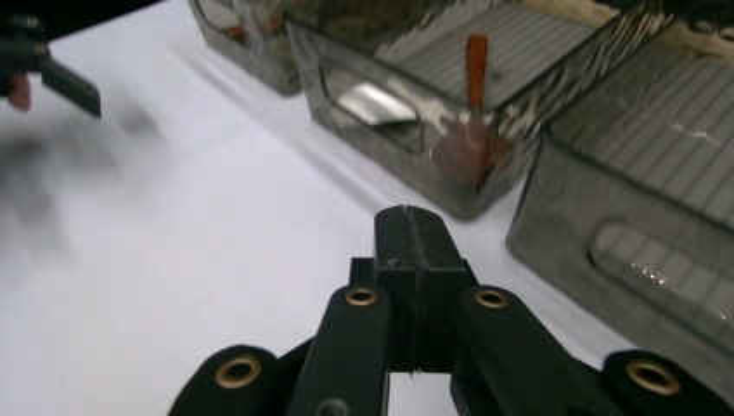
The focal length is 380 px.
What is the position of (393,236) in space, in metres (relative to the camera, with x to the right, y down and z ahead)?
(0.006, 0.006, 0.085)

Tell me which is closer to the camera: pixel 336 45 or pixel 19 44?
pixel 336 45

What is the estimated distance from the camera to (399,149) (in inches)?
8.30

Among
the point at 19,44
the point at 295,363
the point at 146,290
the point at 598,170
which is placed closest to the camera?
the point at 295,363

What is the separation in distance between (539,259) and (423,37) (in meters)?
0.23

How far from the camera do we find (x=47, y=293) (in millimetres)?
210

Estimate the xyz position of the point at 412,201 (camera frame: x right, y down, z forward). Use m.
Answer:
(0.027, -0.004, 0.221)

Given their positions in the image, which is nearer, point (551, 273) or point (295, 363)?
point (295, 363)

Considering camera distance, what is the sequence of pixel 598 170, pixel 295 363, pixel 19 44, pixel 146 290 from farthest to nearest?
pixel 19 44, pixel 146 290, pixel 598 170, pixel 295 363

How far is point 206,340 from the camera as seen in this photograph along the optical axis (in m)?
0.18

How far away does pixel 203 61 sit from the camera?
35.7cm

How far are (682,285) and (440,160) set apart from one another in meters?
0.12

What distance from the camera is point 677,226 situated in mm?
114

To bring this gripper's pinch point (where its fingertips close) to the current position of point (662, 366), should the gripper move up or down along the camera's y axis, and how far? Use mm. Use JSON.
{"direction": "down", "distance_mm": 17}

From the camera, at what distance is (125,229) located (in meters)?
0.23

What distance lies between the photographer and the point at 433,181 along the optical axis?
0.666 ft

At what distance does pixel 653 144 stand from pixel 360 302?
0.25 meters

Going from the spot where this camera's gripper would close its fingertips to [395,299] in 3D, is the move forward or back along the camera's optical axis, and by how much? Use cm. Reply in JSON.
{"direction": "back", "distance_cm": 3.9}

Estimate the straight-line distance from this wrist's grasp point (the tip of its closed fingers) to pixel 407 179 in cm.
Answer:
11.4

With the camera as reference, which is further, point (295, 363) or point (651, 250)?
point (651, 250)

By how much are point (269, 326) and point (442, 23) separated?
29.1 centimetres

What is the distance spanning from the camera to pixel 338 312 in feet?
0.21

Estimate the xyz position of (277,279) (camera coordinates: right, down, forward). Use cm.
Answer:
(-4.7, 3.8, 19.8)

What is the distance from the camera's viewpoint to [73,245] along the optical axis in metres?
0.23

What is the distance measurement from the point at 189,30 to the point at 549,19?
14.35 inches

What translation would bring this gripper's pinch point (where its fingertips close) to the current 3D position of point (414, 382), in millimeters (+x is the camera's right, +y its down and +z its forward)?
(12, 68, 47)

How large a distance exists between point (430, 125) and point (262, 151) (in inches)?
5.33
